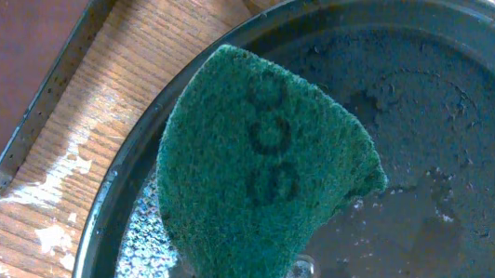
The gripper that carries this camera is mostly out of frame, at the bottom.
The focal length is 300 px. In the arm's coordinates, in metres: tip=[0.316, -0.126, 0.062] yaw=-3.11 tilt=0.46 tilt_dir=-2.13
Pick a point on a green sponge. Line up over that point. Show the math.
Green sponge: at (267, 157)
Going straight down, the gripper lands at: (230, 274)
Error right in the picture ≈ 0.002 m
Error up in the picture ≈ 0.038 m
Picture right, in the arm's axes = (cos(yaw), sin(yaw)) = (cos(-3.11), sin(-3.11)) = (-1.000, -0.032)
Picture up, in the arm's axes = (-sin(yaw), cos(yaw)) = (0.032, -1.000)
Move = error right × picture right + error up × picture up = 0.002 × (-1.000, -0.032) + 0.038 × (0.032, -1.000) = (-0.001, -0.038) m
Goal = tip + move = (0.316, -0.126) + (-0.001, -0.038) = (0.315, -0.164) m
Distance to move = √((-0.001)² + (-0.038)²) = 0.038 m
Lined up before the move (within 0.02 m)? 0.038 ≥ 0.02, so no
